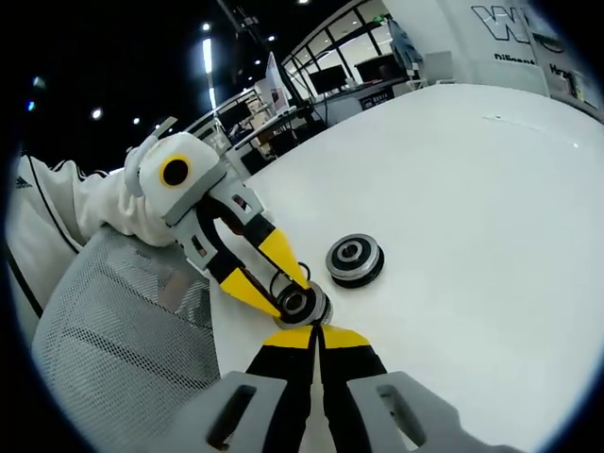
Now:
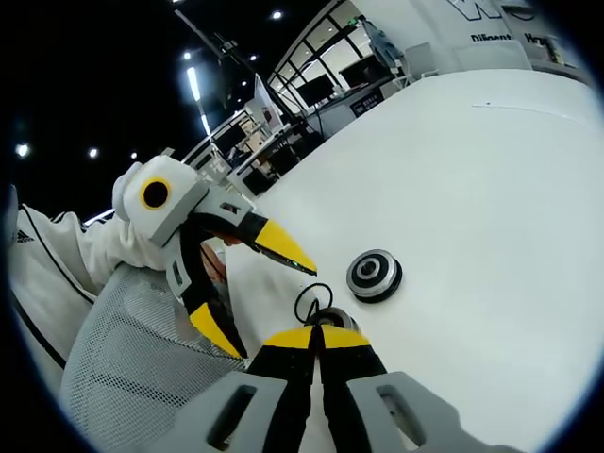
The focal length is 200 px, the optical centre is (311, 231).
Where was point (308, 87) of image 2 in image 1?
[320, 75]
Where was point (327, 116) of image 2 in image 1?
[334, 106]
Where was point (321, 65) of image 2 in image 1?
[338, 56]
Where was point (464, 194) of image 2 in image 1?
[459, 196]
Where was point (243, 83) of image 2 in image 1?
[257, 62]
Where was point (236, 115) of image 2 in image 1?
[244, 93]
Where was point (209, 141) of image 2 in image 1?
[213, 115]
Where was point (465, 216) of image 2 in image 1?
[457, 216]
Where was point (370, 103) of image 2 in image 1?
[380, 100]
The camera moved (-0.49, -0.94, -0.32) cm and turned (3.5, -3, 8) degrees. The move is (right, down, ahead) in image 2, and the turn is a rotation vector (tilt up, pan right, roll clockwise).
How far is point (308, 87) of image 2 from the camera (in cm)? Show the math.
Same point in image 1: (320, 75)
Lens distortion: too large to triangulate
Estimated depth ≈ 218.7 cm
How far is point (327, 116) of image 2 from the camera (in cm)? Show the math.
Same point in image 1: (334, 106)
Lens distortion: too large to triangulate
Estimated depth ≈ 213.6 cm
